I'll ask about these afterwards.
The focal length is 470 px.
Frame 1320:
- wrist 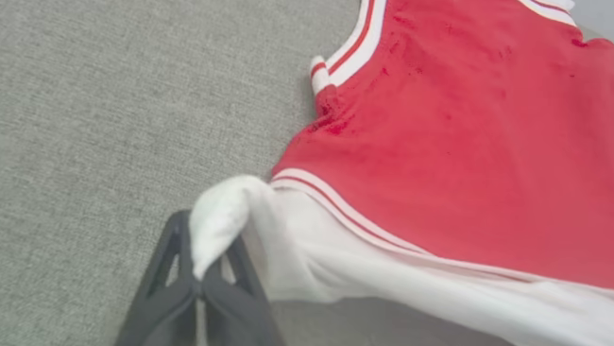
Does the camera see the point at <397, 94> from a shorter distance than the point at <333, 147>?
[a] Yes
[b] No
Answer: [b]
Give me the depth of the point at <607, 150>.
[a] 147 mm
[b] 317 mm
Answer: [b]
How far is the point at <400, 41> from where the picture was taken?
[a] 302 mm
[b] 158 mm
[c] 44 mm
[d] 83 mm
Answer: [a]
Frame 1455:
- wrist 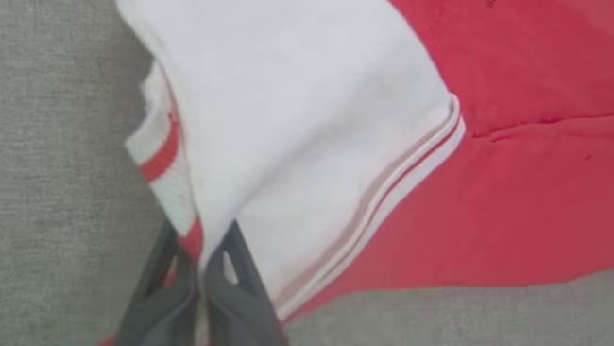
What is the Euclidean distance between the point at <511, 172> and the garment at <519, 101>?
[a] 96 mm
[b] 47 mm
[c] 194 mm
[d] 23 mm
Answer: [b]
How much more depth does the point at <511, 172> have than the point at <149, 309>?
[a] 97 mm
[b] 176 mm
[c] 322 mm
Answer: [b]
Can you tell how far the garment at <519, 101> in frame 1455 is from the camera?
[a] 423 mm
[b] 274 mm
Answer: [b]
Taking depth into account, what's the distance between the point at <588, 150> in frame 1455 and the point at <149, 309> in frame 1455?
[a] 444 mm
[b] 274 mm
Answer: [b]
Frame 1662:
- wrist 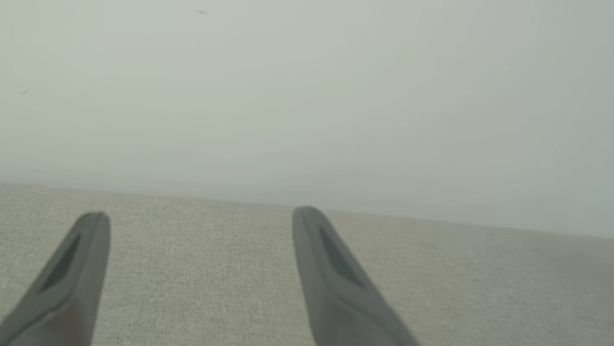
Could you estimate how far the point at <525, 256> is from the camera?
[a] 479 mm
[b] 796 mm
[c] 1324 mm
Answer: [a]
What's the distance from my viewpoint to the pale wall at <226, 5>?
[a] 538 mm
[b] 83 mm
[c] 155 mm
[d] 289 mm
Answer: [a]
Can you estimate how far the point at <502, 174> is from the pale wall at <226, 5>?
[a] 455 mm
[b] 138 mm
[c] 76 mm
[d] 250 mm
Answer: [a]
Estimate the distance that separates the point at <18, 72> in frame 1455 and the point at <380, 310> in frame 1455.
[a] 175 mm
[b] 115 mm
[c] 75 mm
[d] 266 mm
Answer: [a]
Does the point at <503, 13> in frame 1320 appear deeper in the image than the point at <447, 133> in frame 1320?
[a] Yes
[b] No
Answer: [a]
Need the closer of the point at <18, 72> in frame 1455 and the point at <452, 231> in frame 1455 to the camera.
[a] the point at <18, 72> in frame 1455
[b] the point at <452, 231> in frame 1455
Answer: [a]
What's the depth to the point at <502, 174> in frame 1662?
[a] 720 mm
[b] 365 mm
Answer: [a]
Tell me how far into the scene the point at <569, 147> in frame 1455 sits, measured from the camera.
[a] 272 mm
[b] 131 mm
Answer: [a]
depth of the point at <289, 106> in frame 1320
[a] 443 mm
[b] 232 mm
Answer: [b]
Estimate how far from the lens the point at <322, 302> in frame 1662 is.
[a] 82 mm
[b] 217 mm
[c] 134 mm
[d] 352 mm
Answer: [a]
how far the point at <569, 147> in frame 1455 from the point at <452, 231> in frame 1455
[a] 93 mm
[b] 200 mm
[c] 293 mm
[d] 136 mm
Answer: [a]
